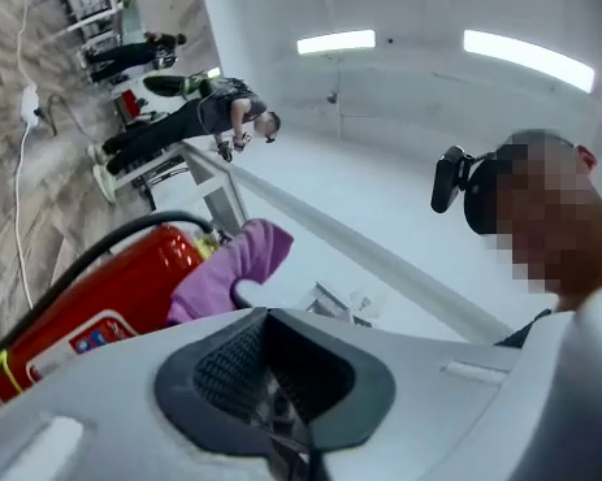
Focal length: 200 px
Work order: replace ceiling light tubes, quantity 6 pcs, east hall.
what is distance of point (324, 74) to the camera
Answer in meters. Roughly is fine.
2.5m.
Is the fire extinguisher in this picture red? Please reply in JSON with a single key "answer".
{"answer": "yes"}
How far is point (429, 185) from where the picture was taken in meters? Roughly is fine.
2.0m.
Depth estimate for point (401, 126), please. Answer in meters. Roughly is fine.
2.2m.
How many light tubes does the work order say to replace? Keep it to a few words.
6 pcs
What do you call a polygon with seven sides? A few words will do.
A heptagon
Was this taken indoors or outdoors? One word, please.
Indoors
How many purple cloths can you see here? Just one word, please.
One
